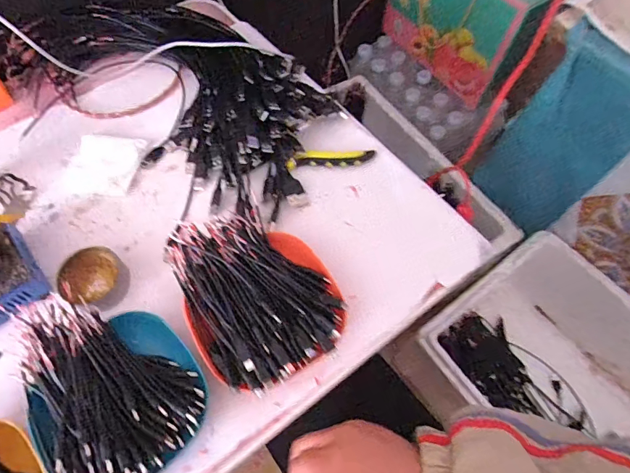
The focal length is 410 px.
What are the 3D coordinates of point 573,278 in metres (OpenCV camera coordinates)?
(0.477, 0.079, 0.795)

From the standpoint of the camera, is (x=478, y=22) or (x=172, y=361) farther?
(x=478, y=22)

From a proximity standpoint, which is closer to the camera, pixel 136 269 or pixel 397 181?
pixel 136 269

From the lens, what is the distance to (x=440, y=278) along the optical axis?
17.00 inches

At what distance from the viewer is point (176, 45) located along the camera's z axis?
557 millimetres

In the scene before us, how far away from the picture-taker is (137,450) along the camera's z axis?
1.028 feet

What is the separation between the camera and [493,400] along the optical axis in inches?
28.22

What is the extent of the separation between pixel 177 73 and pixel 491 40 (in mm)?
576

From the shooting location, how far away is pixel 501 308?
0.894 metres

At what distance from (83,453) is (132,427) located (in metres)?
0.038

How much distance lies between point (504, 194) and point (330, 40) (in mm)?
495

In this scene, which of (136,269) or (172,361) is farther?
(136,269)

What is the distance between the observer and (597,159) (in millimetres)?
648

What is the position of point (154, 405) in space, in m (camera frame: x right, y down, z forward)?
(-0.135, 0.141, 0.337)

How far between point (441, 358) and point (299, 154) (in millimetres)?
424

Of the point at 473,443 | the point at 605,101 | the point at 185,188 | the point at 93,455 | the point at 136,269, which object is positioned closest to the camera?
the point at 93,455

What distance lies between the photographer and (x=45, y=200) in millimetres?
467

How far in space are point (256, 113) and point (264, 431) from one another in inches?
13.23

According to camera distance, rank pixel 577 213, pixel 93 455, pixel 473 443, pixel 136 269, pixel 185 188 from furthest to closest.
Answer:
pixel 577 213 → pixel 185 188 → pixel 136 269 → pixel 473 443 → pixel 93 455

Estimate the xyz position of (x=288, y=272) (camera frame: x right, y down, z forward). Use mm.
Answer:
(-27, 35, 397)

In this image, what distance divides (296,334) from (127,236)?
0.740 ft

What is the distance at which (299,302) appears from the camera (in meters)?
0.381

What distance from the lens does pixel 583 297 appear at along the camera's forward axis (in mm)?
807
